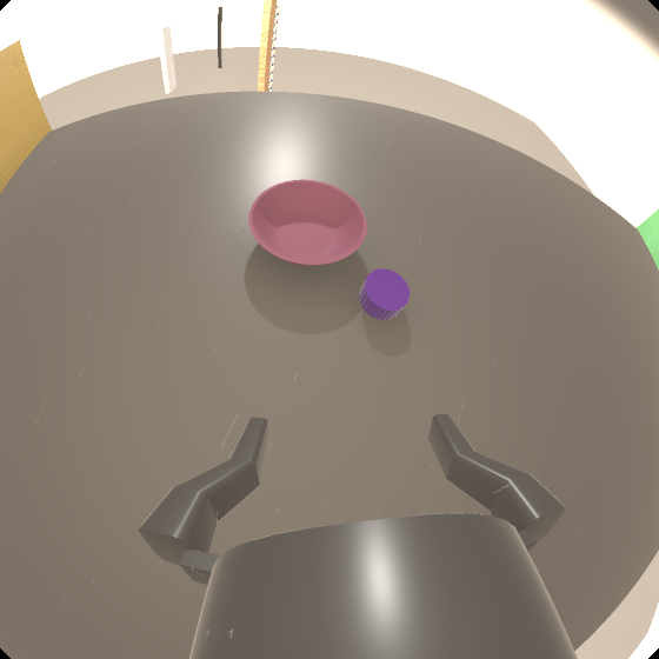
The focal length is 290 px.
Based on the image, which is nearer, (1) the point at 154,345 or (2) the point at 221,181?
(1) the point at 154,345

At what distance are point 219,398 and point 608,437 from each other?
47.5cm

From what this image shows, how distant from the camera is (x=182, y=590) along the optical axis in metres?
0.13

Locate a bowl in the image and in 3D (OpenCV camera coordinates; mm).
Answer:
(307, 223), at (-21, -101, 256)

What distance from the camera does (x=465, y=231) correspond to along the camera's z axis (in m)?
0.30

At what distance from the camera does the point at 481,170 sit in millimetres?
380

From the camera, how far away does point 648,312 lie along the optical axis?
1.293 feet

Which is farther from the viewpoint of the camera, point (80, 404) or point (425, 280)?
point (425, 280)

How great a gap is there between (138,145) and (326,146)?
0.27 metres

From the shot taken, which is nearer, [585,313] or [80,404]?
[80,404]

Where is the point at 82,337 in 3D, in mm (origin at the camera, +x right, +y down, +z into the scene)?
(-213, 7, 182)

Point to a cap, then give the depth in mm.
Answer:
[384, 294], 223 mm

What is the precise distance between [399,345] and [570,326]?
0.27m

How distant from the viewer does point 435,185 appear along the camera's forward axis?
1.075 ft

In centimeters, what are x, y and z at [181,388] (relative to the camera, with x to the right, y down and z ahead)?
(-10.8, 4.3, 18.7)

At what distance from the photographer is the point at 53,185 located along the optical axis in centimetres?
23.4

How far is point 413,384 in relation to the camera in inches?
8.63

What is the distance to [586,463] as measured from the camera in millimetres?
217

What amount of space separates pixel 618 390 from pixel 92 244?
71.4 cm
